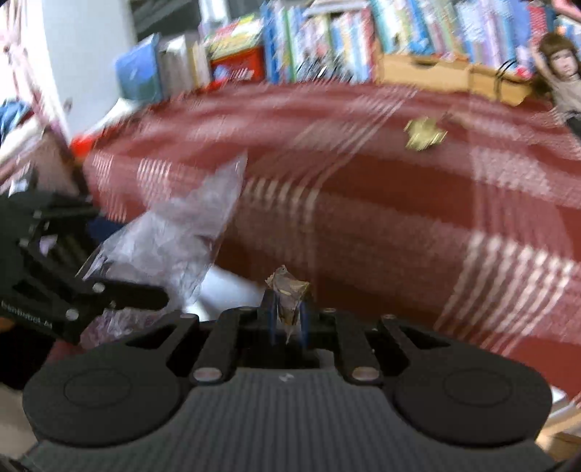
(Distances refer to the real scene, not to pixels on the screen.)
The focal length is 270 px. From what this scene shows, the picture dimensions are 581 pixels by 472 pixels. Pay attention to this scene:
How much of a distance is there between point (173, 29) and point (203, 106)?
64.1 centimetres

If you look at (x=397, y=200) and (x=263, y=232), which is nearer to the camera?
(x=397, y=200)

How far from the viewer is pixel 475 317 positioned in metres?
0.161

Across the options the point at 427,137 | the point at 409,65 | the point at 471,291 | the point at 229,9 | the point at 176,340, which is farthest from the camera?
the point at 229,9

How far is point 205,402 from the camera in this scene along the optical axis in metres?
0.046

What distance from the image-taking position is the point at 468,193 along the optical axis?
0.175 meters

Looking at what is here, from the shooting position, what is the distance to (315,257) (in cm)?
23.0

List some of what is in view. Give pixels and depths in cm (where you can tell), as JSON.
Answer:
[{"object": "bag", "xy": [174, 236]}, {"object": "gold wrapper", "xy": [423, 134], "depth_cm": 24.4}, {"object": "doll", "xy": [559, 72]}, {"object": "small crumpled clear-and-gold wrapper", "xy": [288, 290]}]

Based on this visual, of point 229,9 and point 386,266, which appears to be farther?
point 229,9

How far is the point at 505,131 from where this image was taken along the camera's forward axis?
0.279 meters

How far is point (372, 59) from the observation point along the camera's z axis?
0.605 metres

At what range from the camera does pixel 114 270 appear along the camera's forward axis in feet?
0.519

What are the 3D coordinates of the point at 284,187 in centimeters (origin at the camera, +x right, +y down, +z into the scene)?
(-0.3, -3.6, 22.0)

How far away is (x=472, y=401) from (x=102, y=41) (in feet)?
3.533

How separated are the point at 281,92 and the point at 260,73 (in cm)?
28.8

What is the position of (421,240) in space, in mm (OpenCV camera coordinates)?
(89, 6, 163)

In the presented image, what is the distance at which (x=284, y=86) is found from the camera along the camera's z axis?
2.066 feet

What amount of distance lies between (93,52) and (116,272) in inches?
35.41
